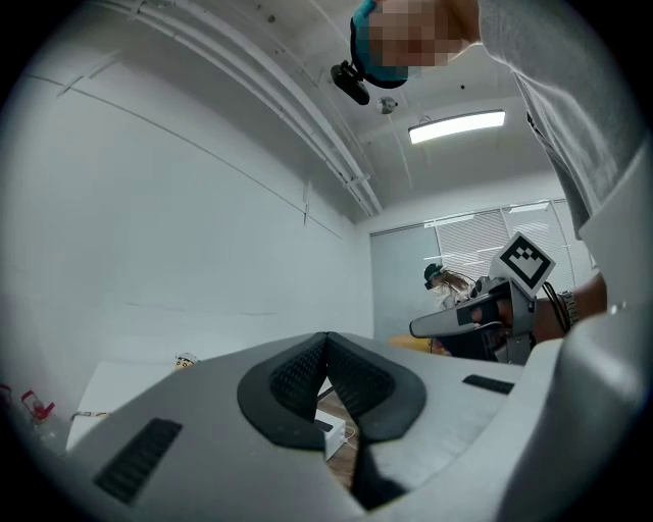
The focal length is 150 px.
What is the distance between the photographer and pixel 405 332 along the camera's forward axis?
2.03m

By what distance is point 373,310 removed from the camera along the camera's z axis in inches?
92.50

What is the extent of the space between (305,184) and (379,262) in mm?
1642

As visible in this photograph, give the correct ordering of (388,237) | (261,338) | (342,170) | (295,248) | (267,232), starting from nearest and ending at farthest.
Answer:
(261,338) < (267,232) < (295,248) < (342,170) < (388,237)

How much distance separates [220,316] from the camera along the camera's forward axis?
0.84 meters

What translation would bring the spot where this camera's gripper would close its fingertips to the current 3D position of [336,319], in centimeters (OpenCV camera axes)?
(12.4, 72.5, 182.8)

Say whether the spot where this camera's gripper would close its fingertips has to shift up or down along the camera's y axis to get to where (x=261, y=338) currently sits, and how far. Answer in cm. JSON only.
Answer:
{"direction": "down", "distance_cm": 55.2}

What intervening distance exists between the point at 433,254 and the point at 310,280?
1.84m

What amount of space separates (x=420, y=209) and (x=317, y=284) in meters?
2.02

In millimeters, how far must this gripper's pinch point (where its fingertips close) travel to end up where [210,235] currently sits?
1065

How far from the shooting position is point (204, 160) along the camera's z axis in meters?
0.79

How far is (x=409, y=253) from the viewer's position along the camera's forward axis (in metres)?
2.23

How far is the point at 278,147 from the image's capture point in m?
1.39

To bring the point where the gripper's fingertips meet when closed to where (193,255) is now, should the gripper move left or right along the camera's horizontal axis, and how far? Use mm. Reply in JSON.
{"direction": "left", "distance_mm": 792}

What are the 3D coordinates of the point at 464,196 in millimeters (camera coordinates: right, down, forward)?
(2188, -1016, 1839)

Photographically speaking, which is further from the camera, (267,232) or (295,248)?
(295,248)

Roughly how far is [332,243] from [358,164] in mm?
1431

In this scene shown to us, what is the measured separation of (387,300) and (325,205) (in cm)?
170.1

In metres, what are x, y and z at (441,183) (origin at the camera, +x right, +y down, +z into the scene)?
(1.916, -1.293, 2.054)

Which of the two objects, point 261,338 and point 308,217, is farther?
point 308,217

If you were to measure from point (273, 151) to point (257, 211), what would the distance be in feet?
2.43

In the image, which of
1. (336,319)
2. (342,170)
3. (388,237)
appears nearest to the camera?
(342,170)

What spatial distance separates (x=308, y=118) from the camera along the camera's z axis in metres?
1.15

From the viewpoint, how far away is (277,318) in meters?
1.21

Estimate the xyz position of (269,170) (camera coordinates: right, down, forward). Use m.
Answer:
(-0.531, -0.849, 1.287)

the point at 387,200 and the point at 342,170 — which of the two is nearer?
the point at 342,170

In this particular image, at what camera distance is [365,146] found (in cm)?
207.6
